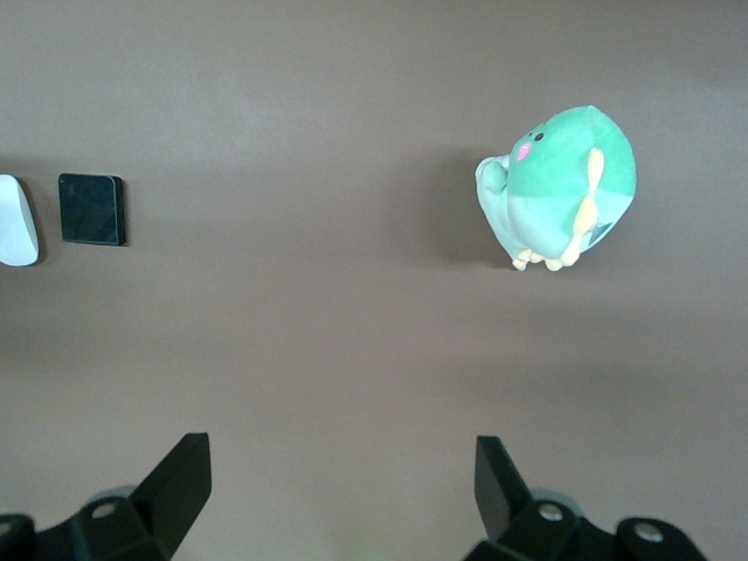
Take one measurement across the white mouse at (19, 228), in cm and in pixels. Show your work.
True size ≈ 10.4 cm
Opposite edges: (19, 184), (19, 265)
Size in pixels = 265 - 184 = 81 px
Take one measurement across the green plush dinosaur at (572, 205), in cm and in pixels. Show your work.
True size ≈ 10.8 cm
Opposite edges: (528, 135), (596, 244)
Size in pixels = √((596 - 528)² + (244 - 135)²) = 128 px
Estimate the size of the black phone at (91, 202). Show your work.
True size ≈ 8.3 cm
Opposite edges: (91, 175), (91, 243)
Size in pixels = 243 - 175 = 68 px
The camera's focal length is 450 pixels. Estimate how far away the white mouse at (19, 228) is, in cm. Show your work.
Distance = focal length · true size / size in pixels = 450 · 10.4 / 81 = 57.8 cm
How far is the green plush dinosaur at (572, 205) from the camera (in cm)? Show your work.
Distance = focal length · true size / size in pixels = 450 · 10.8 / 128 = 38.0 cm
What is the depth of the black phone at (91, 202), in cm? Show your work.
Distance = focal length · true size / size in pixels = 450 · 8.3 / 68 = 54.9 cm
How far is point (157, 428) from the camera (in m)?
0.619
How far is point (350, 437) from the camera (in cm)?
60.3
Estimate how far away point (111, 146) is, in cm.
55.0
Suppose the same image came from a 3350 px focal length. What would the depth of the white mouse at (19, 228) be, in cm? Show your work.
Distance = focal length · true size / size in pixels = 3350 · 10.4 / 81 = 430.1 cm
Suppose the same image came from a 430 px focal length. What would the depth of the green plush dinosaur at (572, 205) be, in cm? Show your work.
Distance = focal length · true size / size in pixels = 430 · 10.8 / 128 = 36.3 cm
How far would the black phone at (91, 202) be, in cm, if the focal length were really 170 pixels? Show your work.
Distance = focal length · true size / size in pixels = 170 · 8.3 / 68 = 20.8 cm
